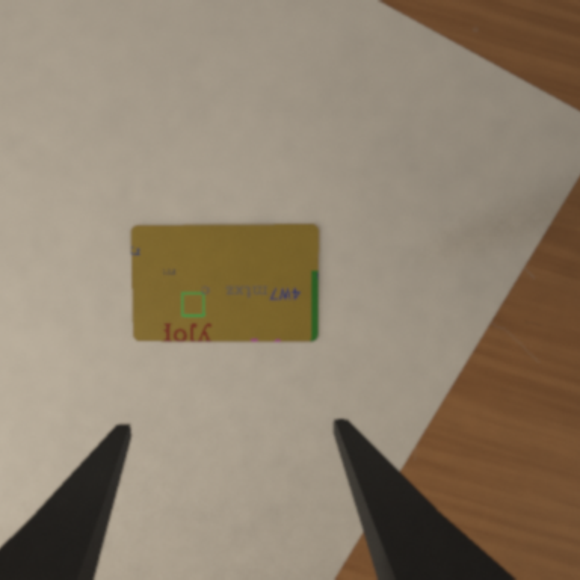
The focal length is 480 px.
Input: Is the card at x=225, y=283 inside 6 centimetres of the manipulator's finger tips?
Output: Nope.
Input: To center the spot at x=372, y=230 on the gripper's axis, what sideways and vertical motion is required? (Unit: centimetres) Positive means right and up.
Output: 6.4, 4.2
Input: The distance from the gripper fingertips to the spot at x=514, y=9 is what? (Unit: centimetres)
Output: 21.1
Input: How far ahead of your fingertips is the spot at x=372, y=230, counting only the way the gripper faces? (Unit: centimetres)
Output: 8.5
